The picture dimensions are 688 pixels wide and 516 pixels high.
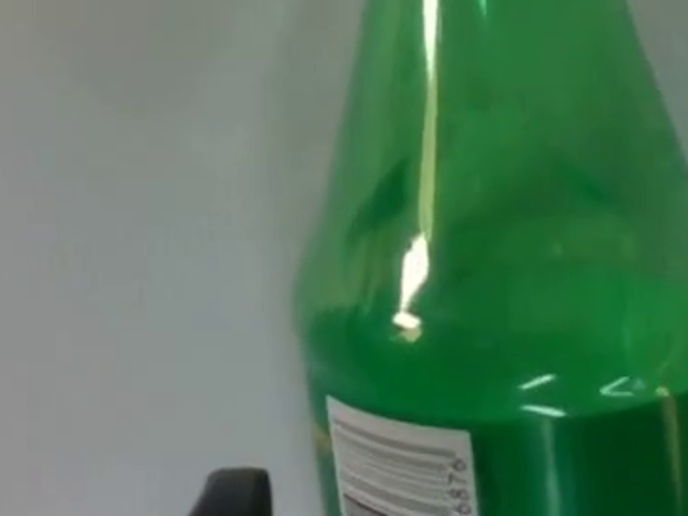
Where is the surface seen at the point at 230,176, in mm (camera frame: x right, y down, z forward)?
(-19, -14, 193)

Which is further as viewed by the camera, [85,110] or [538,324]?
[85,110]

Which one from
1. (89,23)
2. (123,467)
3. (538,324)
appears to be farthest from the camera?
(123,467)

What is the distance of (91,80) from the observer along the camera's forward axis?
0.187 meters

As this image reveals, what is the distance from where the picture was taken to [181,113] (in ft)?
0.622

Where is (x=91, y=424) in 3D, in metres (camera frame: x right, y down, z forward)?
(-0.045, 0.030, 0.204)

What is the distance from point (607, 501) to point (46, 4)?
11.3cm

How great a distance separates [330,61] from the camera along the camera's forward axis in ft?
0.620

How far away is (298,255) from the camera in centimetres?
19.7

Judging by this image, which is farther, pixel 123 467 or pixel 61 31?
pixel 123 467

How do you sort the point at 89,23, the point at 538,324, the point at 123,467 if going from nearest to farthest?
the point at 538,324
the point at 89,23
the point at 123,467

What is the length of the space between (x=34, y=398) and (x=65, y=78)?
5.7 cm

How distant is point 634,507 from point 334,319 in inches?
1.75

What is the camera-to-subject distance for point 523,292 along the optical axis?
0.149m

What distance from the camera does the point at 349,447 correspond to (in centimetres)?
15.3

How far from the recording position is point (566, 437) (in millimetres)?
141

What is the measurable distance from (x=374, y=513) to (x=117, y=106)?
8.0cm

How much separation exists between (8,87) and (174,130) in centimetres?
2.8

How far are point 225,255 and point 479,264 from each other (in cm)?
6.0

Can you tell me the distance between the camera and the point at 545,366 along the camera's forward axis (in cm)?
14.4

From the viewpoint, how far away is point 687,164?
0.198m

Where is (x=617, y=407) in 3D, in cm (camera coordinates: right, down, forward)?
(3.3, 1.8, 14.1)
